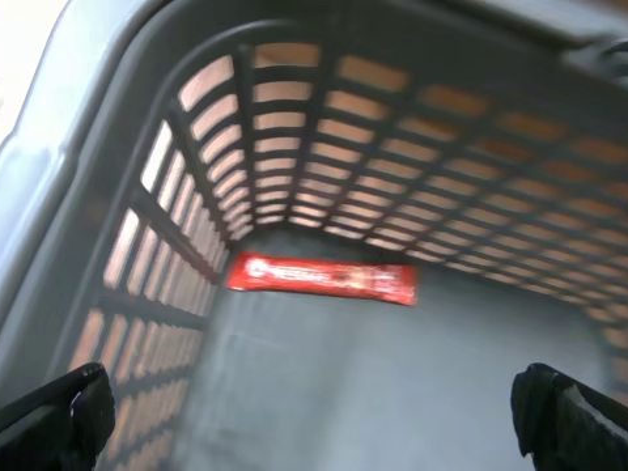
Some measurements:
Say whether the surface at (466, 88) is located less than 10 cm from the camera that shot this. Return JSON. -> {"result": false}
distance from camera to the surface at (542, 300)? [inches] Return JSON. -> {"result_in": 15.1}
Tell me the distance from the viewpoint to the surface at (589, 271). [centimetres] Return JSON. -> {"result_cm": 31.1}
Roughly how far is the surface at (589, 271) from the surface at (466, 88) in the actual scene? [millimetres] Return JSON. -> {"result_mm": 218}
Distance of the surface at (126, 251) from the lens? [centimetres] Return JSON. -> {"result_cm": 15.4}
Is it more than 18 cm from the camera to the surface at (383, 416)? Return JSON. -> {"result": true}
